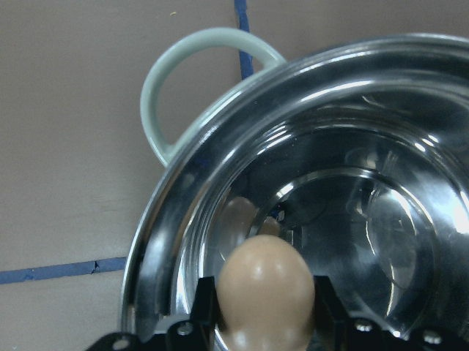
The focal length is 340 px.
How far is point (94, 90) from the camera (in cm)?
27.0
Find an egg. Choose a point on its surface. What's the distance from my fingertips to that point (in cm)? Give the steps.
Where the fingertips would meet: at (262, 298), depth ≈ 16.0 cm
Egg: at (264, 285), depth ≈ 13.5 cm
Ahead = object depth - fingertip depth = 13.5 - 16.0 = -2.5 cm
Right of the fingertips ≈ -0.1 cm
Down from the fingertips ≈ -1.4 cm
Distance = sqrt(ahead^2 + right^2 + down^2) = sqrt((-2.5)^2 + (-0.1)^2 + (-1.4)^2) = 2.9 cm
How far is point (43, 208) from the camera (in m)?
0.270
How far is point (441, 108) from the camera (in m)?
0.167
